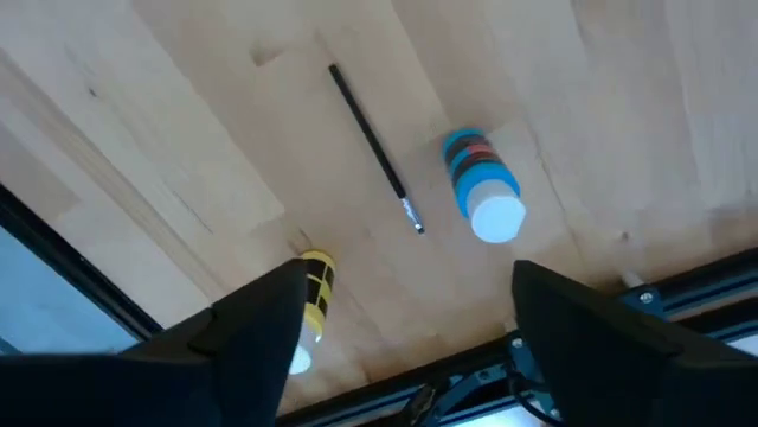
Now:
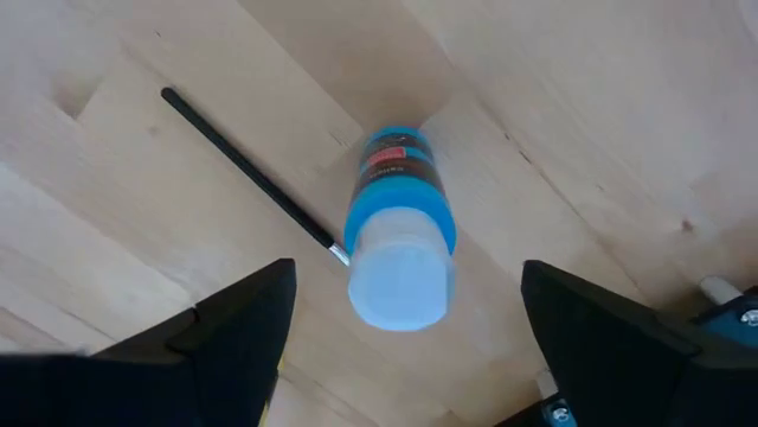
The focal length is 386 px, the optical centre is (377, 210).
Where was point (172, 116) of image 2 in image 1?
[328, 84]
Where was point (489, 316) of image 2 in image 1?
[488, 269]
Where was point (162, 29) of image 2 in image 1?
[347, 28]
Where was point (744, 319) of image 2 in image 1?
[641, 298]
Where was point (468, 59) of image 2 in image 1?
[530, 101]
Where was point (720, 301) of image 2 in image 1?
[630, 286]
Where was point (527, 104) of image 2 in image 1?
[556, 137]
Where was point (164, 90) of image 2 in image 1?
[331, 66]
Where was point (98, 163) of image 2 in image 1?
[261, 101]
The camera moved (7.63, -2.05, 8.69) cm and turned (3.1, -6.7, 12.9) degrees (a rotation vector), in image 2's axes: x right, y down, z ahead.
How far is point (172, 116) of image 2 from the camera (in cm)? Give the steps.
In image 1: (328, 84)
Lens distortion: small
Corrected for the turn = (328, 84) rotated by (-3.1, 6.7, -12.9) degrees = (350, 117)
Parallax in x = 350 - 172 = 178 px
Pixels from centre = 350 - 377 = -27 px
Depth = (focal length * move right - pixels from centre * move ahead) / parallax = (386 * 7.63 - (-27) * 8.69) / 178 = (2945.18 - (-234.63)) / 178 = 3179.81 / 178 = 17.9 cm
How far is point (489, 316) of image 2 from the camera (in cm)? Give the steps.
In image 1: (488, 269)
Lens distortion: small
Corrected for the turn = (488, 269) rotated by (-3.1, 6.7, -12.9) degrees = (553, 260)
Parallax in x = 553 - 489 = 64 px
Pixels from centre = 553 - 377 = 176 px
Depth = (focal length * move right - pixels from centre * move ahead) / parallax = (386 * 7.63 - 176 * 8.69) / 64 = (2945.18 - 1529.44) / 64 = 1415.74 / 64 = 22.1 cm
